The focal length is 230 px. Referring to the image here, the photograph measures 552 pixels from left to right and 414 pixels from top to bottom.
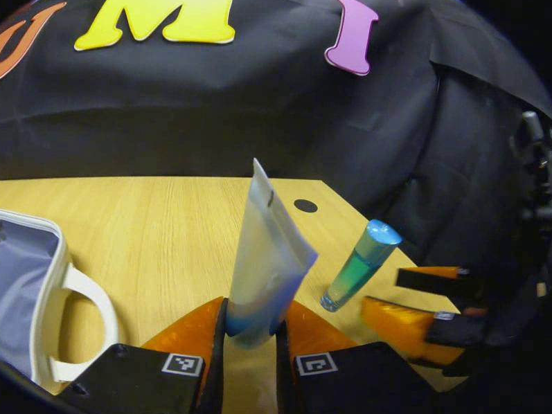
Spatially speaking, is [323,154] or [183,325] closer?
[183,325]

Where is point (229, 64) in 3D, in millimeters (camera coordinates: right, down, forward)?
(-87, -335, 360)

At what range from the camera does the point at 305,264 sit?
74mm

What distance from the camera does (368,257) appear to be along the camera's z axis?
190mm

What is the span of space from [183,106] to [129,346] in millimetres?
459

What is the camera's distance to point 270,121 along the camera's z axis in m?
0.477

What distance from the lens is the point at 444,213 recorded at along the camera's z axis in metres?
0.655

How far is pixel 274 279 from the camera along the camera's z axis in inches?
3.23

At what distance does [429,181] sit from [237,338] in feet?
2.541

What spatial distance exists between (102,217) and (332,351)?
1.274ft

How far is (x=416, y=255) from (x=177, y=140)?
0.926 m

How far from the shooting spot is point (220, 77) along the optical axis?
372 mm

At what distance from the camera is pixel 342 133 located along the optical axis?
1.849ft

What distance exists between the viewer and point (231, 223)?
37.1 centimetres

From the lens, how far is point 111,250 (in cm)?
24.2

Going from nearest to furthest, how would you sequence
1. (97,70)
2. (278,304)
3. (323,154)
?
(278,304), (97,70), (323,154)

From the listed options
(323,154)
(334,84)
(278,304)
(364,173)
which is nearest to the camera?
(278,304)

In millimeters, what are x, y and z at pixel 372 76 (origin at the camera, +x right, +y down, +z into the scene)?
(287, -415, 483)

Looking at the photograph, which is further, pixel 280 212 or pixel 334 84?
pixel 334 84

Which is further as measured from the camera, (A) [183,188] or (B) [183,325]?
(A) [183,188]

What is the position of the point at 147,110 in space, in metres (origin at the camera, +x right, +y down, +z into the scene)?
(-0.254, -0.225, 0.355)

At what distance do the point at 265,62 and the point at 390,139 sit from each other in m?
0.485

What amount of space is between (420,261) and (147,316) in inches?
37.28
